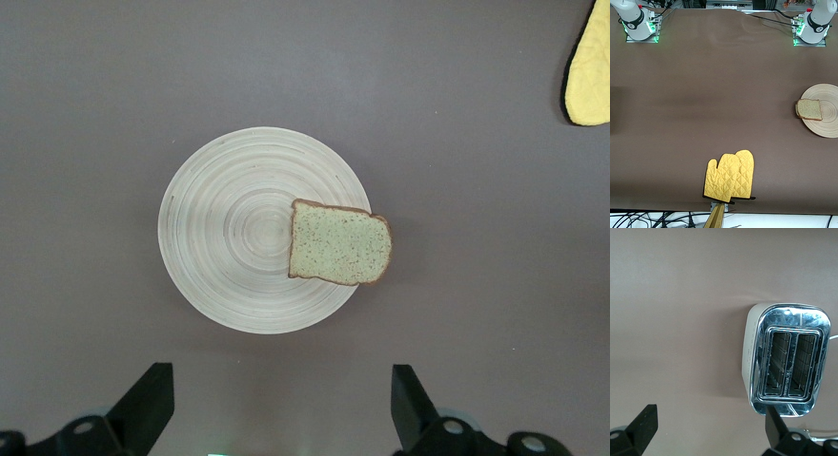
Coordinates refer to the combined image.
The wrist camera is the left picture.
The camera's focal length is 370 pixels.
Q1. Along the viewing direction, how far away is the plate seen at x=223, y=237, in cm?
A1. 53.8 centimetres

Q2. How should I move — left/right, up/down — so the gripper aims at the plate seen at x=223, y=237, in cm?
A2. 11.3 centimetres left and 2.2 centimetres up

